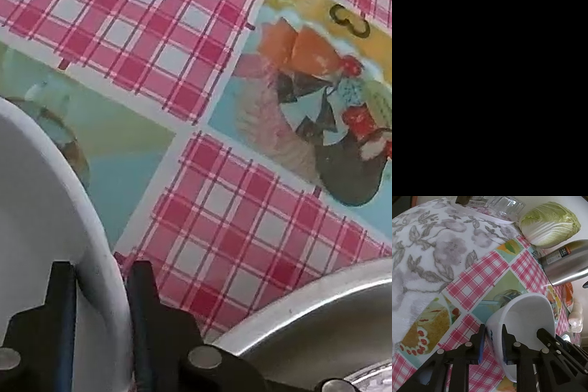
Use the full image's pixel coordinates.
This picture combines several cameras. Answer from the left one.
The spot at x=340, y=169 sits 20.1 cm from the camera.
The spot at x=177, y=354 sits 8.4 cm from the camera.
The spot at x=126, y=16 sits 18.6 cm from the camera.
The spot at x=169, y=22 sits 19.1 cm from the camera.
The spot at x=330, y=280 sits 12.3 cm from the camera.
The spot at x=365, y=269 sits 12.8 cm from the camera.
